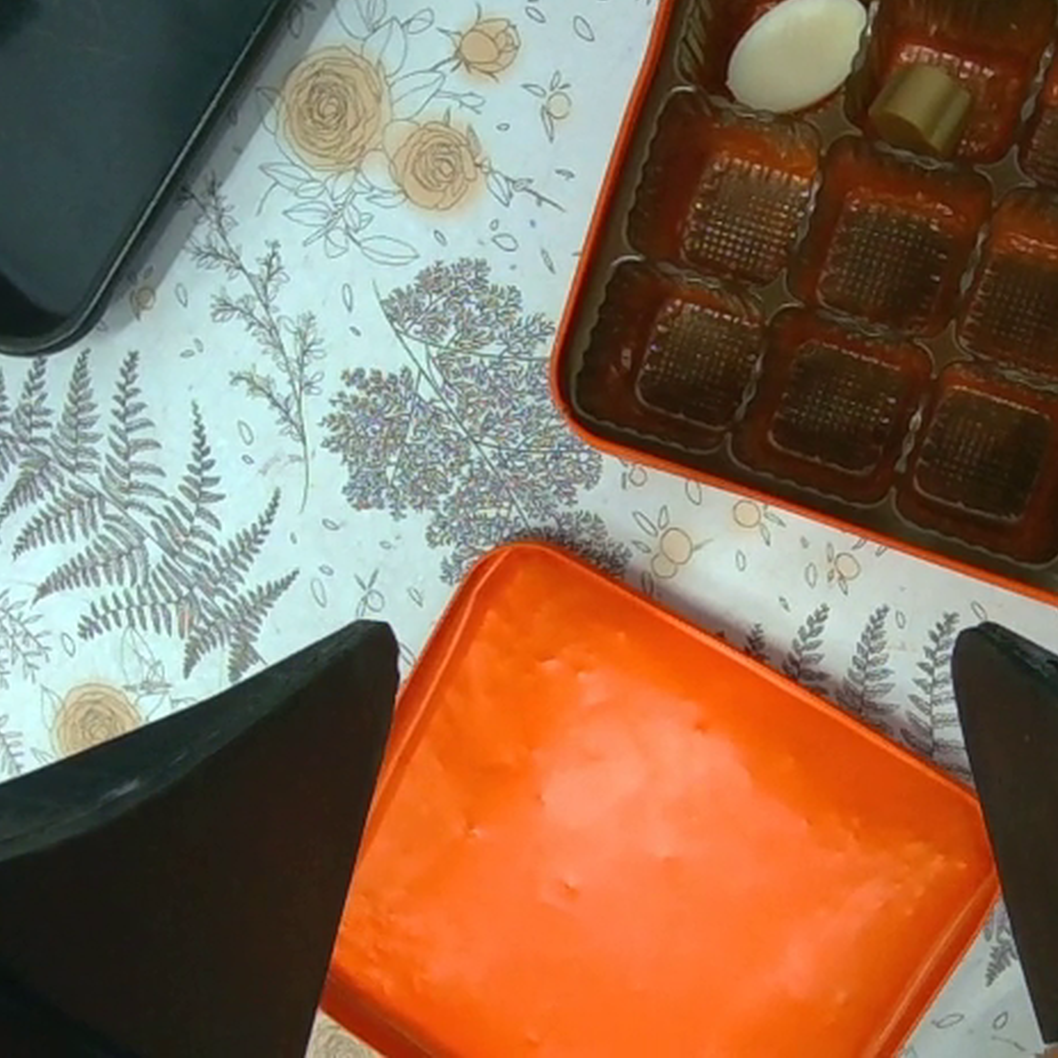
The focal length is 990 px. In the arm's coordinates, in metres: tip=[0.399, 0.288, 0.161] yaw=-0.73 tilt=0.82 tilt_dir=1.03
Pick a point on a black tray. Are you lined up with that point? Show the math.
Black tray: pixel (5, 188)
Spot straight below the gripper: (783, 545)
Gap right in the picture ≈ -0.272 m
Gap up in the picture ≈ 0.123 m
Picture right, in the arm's axes = (cos(yaw), sin(yaw)) = (cos(-0.73), sin(-0.73)) = (0.745, -0.667)
Picture up, in the arm's axes = (-sin(yaw), cos(yaw)) = (0.667, 0.745)
Move = gap right · picture right + gap up · picture up = -0.272 · (0.745, -0.667) + 0.123 · (0.667, 0.745) = (-0.121, 0.273) m
Goal = tip + move = (0.399, 0.288) + (-0.121, 0.273) = (0.278, 0.561) m
Length of the move = √((-0.121)² + 0.273²) = 0.299 m
Lined up (within 0.02 m)? 0.299 ≥ 0.02, so no
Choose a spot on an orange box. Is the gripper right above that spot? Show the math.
Orange box: pixel (1015, 293)
Spot straight below the gripper: (783, 545)
Gap right in the picture ≈ 0.066 m
Gap up in the picture ≈ 0.072 m
Picture right, in the arm's axes = (cos(yaw), sin(yaw)) = (cos(-0.73), sin(-0.73)) = (0.745, -0.667)
Picture up, in the arm's axes = (-sin(yaw), cos(yaw)) = (0.667, 0.745)
Move = gap right · picture right + gap up · picture up = 0.066 · (0.745, -0.667) + 0.072 · (0.667, 0.745) = (0.097, 0.010) m
Goal = tip + move = (0.399, 0.288) + (0.097, 0.010) = (0.496, 0.298) m
Length of the move = √(0.097² + 0.010²) = 0.098 m
Lined up (within 0.02 m)? 0.098 ≥ 0.02, so no
